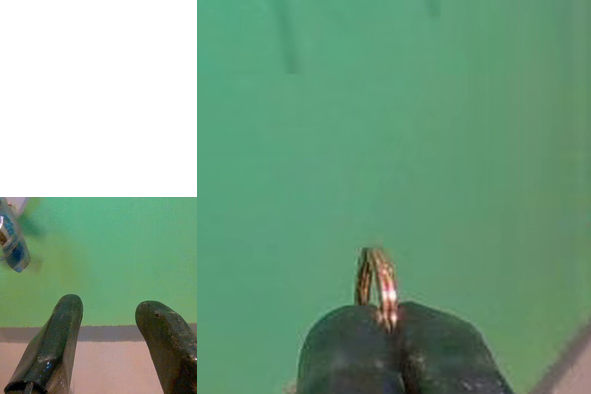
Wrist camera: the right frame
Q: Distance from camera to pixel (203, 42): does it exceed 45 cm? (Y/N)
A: N
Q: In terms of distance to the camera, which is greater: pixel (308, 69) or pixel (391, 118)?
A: pixel (391, 118)
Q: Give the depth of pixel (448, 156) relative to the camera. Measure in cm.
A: 34.4
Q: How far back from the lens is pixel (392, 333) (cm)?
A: 8.9
